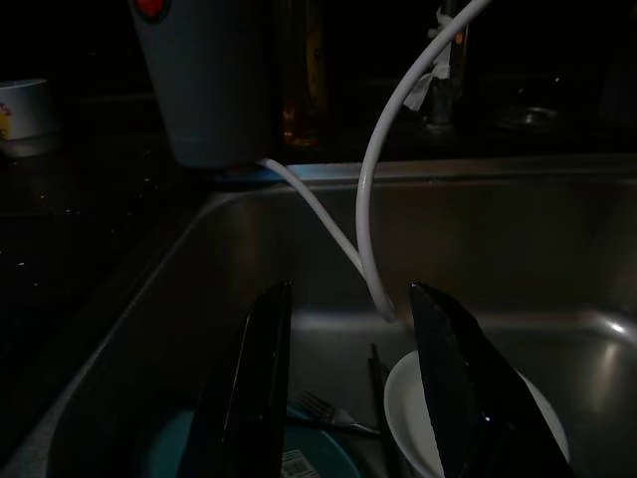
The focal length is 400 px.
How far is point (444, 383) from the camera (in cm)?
8.5
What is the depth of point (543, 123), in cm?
45.1
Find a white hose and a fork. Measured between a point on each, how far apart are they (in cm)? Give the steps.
White hose: at (363, 194), depth ≈ 30.8 cm
Fork: at (321, 410), depth ≈ 43.0 cm
Difference across the image ≈ 22.1 cm
Depth difference = 43.0 − 30.8 = 12.2 cm
Straight-line distance = √(difference across the image² + depth difference²) = √(22.1² + 12.2²) = 25.2 cm
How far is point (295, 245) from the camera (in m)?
0.463
